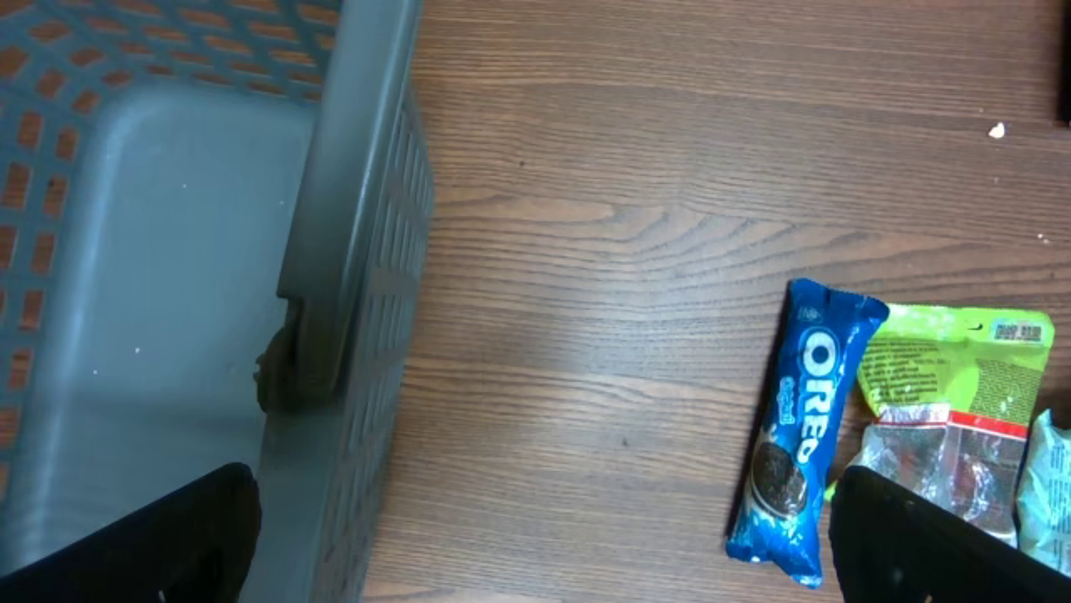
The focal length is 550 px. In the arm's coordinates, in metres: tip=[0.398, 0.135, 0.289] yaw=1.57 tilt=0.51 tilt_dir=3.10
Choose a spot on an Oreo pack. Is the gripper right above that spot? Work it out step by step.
Oreo pack: pixel (834, 317)
Where the gripper would land: (528, 371)
Offset right in the picture ≈ 0.205 m
Offset up in the picture ≈ 0.040 m
Picture right, in the arm's axes = (cos(yaw), sin(yaw)) = (cos(1.57), sin(1.57)) = (0.001, 1.000)
Picture up, in the arm's axes = (-sin(yaw), cos(yaw)) = (-1.000, 0.001)
Move = offset right × picture right + offset up × picture up = 0.205 × (0.001, 1.000) + 0.040 × (-1.000, 0.001) = (-0.040, 0.205) m
Goal = tip + move = (0.398, 0.135) + (-0.040, 0.205) = (0.358, 0.340) m
Length of the move = √((-0.040)² + 0.205²) = 0.209 m
Lined up (within 0.02 m)? 0.209 ≥ 0.02, so no
